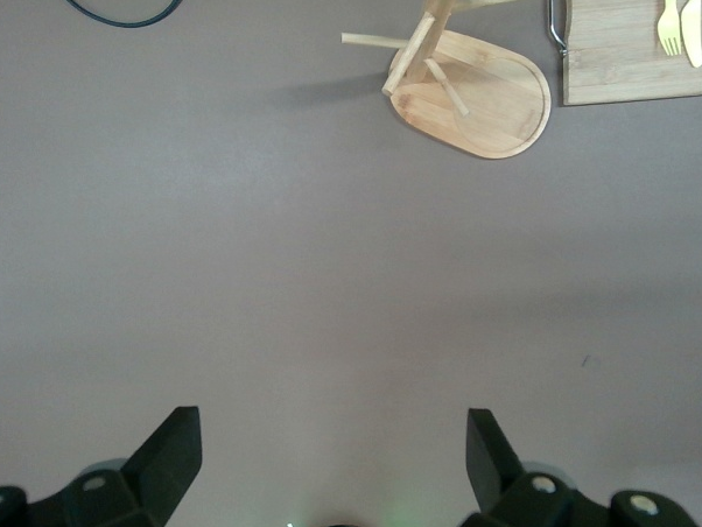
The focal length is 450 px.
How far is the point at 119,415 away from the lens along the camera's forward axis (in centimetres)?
70.2

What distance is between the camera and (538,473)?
10.8 cm

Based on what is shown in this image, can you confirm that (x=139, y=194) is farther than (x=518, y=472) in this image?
Yes

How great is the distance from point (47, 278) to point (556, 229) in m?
0.74

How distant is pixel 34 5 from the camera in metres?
0.61

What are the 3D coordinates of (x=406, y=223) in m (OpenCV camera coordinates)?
(0.077, -0.056, 0.628)

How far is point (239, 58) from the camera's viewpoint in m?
0.61

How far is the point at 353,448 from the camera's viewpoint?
687 mm

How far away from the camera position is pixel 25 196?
2.148 ft

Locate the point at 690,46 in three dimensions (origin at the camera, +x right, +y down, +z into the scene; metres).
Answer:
(0.425, -0.272, 0.552)

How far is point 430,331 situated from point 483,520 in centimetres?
57.3

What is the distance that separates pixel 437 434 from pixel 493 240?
301 millimetres

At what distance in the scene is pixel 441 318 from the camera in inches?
25.46

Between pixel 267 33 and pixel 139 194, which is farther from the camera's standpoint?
pixel 139 194

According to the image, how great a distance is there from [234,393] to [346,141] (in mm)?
405

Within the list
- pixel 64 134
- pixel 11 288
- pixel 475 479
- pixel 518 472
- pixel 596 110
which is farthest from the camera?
pixel 11 288

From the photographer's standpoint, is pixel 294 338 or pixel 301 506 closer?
pixel 294 338

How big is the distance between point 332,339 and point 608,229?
1.365 ft

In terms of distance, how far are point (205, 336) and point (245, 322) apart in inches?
2.54

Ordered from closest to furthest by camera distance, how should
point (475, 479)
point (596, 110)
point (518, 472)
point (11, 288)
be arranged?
1. point (518, 472)
2. point (475, 479)
3. point (596, 110)
4. point (11, 288)

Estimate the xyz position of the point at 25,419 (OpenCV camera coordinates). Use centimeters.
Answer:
(-50.9, 24.3, 71.2)

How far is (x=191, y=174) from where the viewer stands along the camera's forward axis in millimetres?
635

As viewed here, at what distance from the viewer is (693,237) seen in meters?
0.61
